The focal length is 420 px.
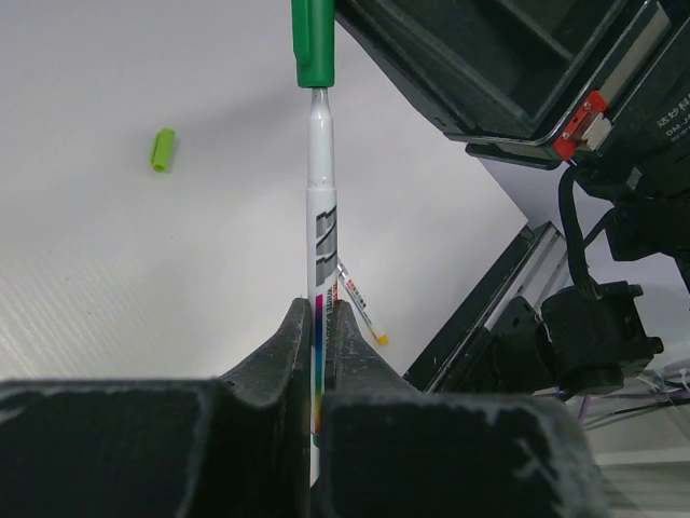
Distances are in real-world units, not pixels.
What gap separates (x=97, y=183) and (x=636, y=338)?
0.43 metres

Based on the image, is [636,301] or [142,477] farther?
[636,301]

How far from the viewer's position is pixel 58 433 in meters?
0.03

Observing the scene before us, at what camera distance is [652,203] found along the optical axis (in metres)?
0.17

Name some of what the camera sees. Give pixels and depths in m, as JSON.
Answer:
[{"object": "white-grey pen", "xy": [320, 217], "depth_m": 0.135}, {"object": "light green cap", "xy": [162, 149], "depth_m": 0.354}]

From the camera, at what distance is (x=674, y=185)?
0.16 meters

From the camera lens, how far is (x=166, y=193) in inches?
13.65

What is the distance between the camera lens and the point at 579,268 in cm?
18.8

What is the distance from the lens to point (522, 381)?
404 mm

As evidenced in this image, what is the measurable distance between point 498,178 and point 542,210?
8.3cm

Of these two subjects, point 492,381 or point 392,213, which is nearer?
point 492,381

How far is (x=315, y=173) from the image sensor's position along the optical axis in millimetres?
132

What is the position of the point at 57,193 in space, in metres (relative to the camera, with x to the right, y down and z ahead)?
(-0.208, -0.049, 0.304)

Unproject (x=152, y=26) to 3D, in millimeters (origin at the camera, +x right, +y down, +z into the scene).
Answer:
(-191, -235, 417)

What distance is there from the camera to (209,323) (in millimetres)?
318

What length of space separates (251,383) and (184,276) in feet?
0.88

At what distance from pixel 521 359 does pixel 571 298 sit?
7.9 cm
